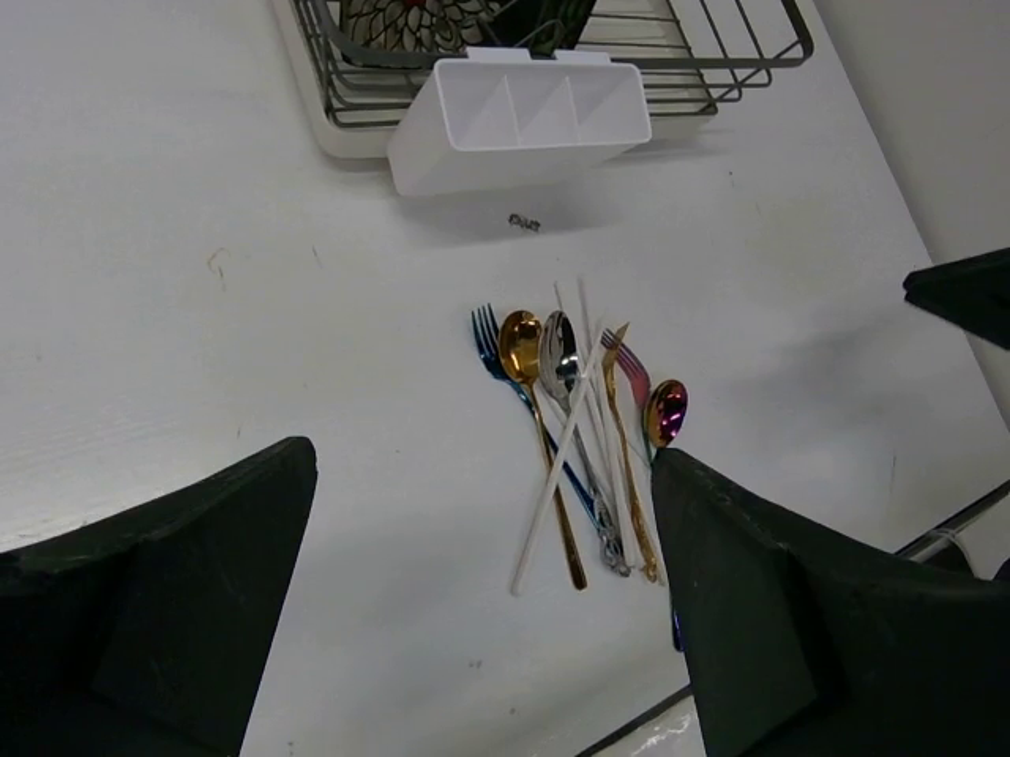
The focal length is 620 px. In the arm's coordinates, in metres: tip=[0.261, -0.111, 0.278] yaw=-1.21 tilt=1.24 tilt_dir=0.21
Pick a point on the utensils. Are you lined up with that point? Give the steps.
Utensils: at (572, 420)
Going straight down, the gripper lands at: (317, 535)
Gap right in the picture ≈ 0.180 m
Gap up in the picture ≈ 0.095 m
Picture right, in the arm's axes = (cos(yaw), sin(yaw)) = (cos(-1.21), sin(-1.21)) = (0.353, -0.936)
Picture up, in the arm's axes = (-sin(yaw), cos(yaw)) = (0.936, 0.353)
Move = gap right * picture right + gap up * picture up = 0.180 * (0.353, -0.936) + 0.095 * (0.936, 0.353) = (0.152, -0.135) m
Goal = tip + move = (0.261, -0.111) + (0.152, -0.135) = (0.413, -0.246) m
Length of the move = sqrt(0.152^2 + (-0.135)^2) = 0.203 m
Lined up (within 0.02 m)? 0.203 >= 0.02, so no
